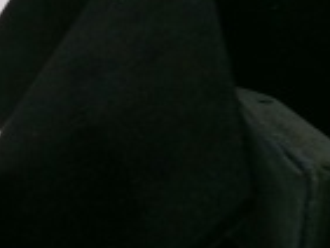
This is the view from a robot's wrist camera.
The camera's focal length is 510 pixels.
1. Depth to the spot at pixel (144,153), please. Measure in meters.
0.084
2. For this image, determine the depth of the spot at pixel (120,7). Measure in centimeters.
15.5
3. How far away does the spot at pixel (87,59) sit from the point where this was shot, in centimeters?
12.5
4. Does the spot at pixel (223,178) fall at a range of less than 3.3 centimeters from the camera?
No
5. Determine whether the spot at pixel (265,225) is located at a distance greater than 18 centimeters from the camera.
No
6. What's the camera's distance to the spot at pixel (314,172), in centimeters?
7.4
